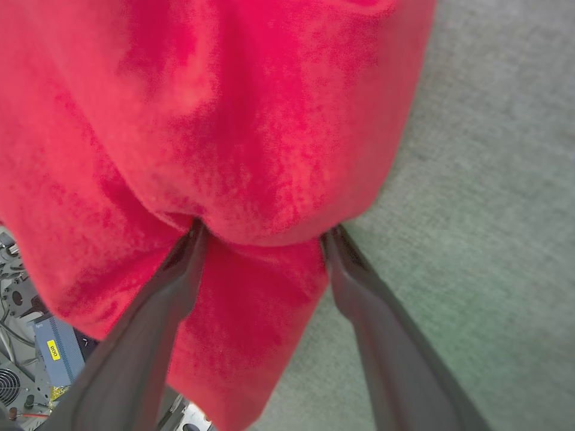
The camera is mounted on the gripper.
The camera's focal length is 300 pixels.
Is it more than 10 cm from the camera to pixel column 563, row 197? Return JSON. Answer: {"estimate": false}
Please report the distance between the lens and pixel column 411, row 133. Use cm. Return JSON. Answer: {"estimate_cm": 7.4}
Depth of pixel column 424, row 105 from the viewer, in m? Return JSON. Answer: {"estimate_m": 0.071}
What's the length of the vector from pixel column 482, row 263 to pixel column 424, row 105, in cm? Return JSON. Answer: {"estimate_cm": 4.2}
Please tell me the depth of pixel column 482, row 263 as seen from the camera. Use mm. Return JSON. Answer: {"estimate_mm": 77}
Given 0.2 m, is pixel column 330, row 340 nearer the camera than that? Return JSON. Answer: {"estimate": true}
